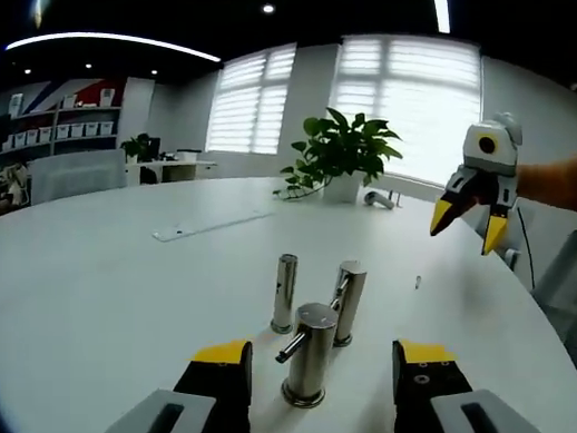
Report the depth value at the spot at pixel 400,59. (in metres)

2.045 metres

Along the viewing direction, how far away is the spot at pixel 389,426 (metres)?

0.084 metres

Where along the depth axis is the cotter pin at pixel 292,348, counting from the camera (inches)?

3.3 inches

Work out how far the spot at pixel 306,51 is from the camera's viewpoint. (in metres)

2.679 metres

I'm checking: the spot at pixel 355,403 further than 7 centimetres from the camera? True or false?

True

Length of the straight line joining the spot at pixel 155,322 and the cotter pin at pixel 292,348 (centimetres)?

13.7 centimetres

